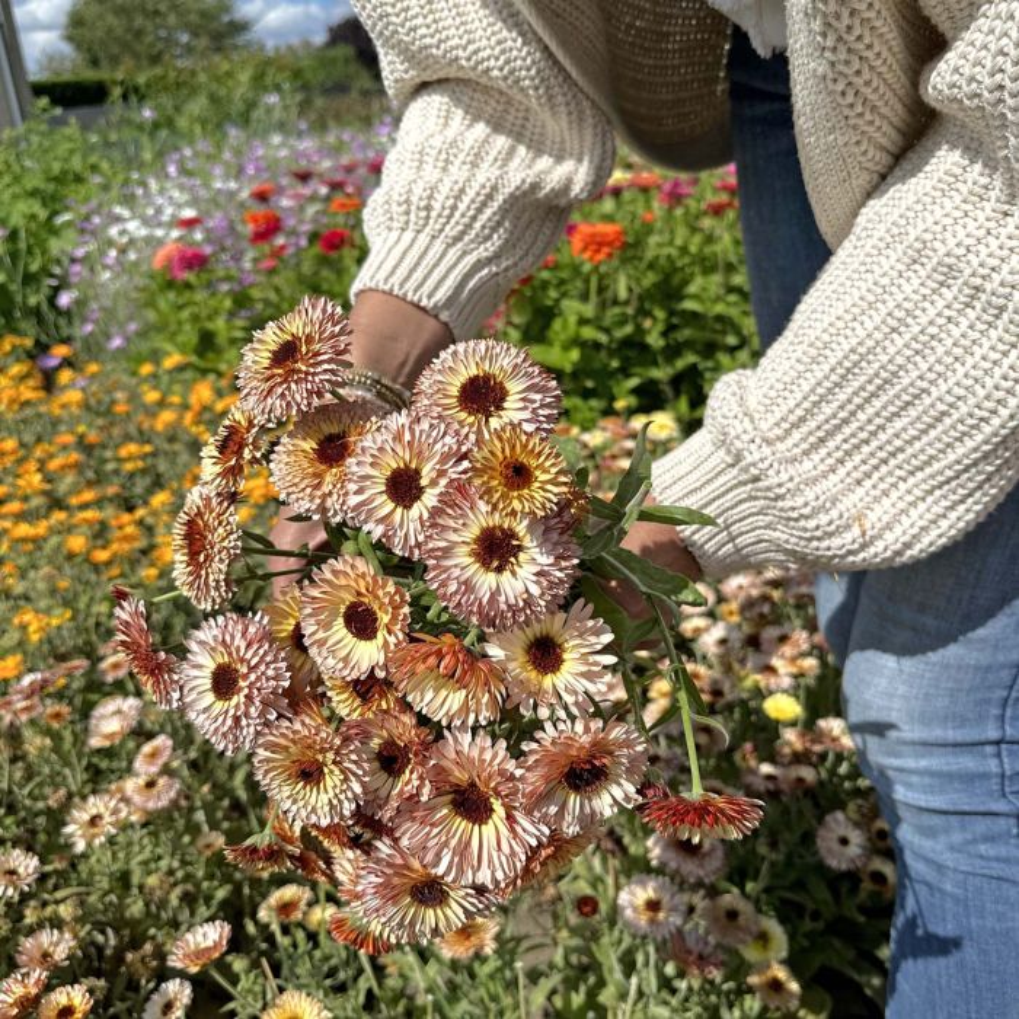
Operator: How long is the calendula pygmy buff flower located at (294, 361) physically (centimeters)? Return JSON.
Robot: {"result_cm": 6.4}
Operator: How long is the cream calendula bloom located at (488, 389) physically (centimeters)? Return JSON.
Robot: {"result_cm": 6.5}
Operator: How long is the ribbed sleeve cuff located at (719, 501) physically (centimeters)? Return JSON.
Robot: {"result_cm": 7.9}
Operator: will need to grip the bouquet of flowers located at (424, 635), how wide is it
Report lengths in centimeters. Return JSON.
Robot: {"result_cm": 24.3}
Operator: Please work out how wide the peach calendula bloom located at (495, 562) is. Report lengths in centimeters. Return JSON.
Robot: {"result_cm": 6.6}
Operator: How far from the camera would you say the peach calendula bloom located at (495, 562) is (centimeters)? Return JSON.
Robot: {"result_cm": 66.1}
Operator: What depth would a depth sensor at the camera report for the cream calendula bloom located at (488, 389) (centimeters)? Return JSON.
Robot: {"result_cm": 69.8}
